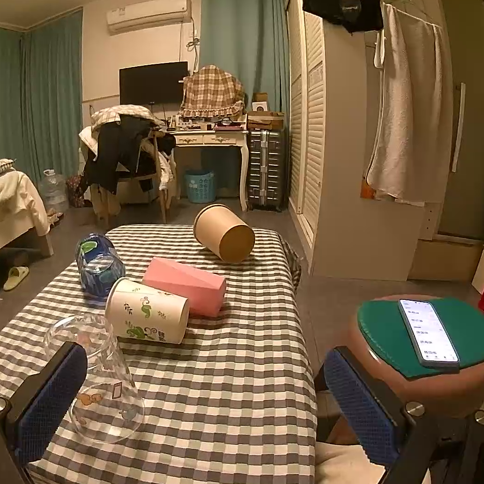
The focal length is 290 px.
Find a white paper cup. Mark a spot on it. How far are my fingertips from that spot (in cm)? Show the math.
Where the fingertips would meet: pixel (209, 342), depth ≈ 12.9 cm
White paper cup: pixel (141, 312), depth ≈ 29.4 cm
Forward = object depth − fingertip depth = 29.4 − 12.9 = 16.5 cm
Right of the fingertips ≈ -7.0 cm
Down from the fingertips ≈ 1.5 cm
Straight-line distance = √(forward² + right² + down²) = √(16.5² + (-7.0)² + 1.5²) = 18.0 cm
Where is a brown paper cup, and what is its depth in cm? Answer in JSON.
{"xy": [221, 231], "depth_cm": 47.4}
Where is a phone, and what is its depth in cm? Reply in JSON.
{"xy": [432, 344], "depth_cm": 32.2}
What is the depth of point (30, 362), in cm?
27.6
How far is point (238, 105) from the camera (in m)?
2.367
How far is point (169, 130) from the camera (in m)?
2.291
